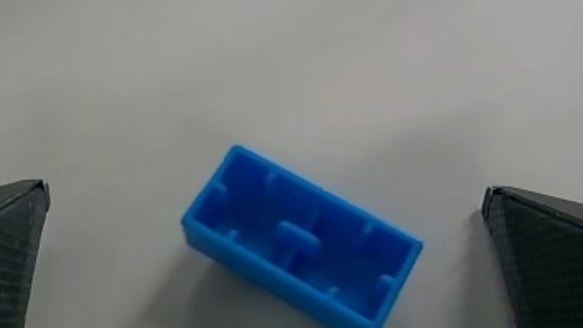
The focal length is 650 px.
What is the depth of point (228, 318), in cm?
10.1
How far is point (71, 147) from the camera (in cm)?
11.3
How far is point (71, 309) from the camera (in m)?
0.103
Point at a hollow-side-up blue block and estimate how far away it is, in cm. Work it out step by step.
Pixel: (328, 256)
Edge pixels: (205, 189), (396, 296)
Size in the image = sqrt((396 - 205)^2 + (296 - 189)^2) = 219 px
Real size ≈ 3.1 cm
Distance from the camera = focal length * real size / size in the image = 650 * 3.1 / 219 = 9.2 cm
